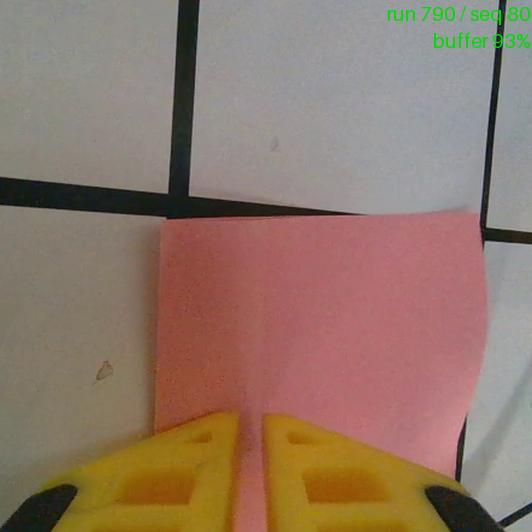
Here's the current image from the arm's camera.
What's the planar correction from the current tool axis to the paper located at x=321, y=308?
1.6 cm to the right / 1.7 cm up

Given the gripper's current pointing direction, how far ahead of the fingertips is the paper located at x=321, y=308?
2.0 cm

